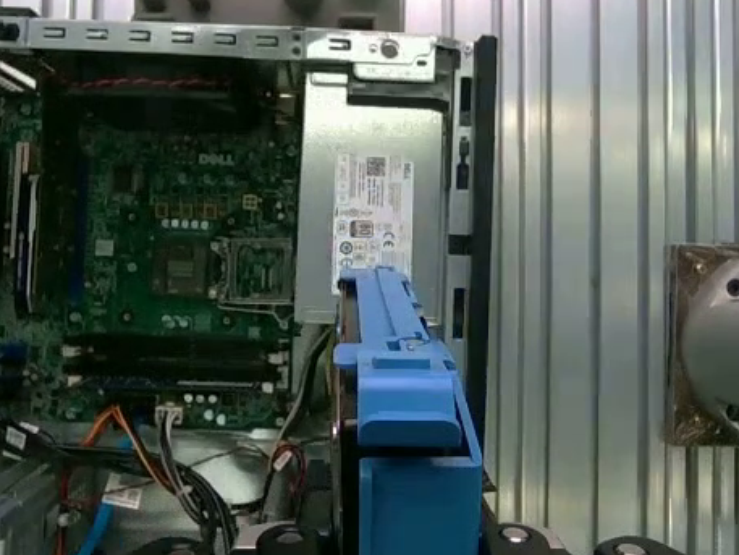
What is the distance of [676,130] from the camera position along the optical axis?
0.522 metres

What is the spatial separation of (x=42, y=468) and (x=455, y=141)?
33.6 cm

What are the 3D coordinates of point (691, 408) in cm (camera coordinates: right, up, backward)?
(25.2, -10.2, -51.4)

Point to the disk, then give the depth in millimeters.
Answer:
[401, 452], 113 millimeters

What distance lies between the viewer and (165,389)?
0.471 metres

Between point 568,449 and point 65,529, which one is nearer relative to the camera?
point 65,529

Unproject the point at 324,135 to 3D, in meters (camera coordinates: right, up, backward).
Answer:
(-0.025, 0.077, -0.345)

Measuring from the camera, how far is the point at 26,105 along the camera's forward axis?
18.59 inches

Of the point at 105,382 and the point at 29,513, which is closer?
the point at 29,513

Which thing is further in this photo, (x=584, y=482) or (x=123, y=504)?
(x=584, y=482)

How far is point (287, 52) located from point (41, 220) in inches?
8.01

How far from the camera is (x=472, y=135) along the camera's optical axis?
0.338m

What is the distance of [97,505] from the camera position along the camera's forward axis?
0.444 meters

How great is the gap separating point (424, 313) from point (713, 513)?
1.151 ft

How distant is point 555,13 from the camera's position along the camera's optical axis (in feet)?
1.690

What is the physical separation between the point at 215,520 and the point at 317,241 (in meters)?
0.215

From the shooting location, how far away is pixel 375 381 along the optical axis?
119 mm

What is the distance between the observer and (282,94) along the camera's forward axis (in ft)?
1.318
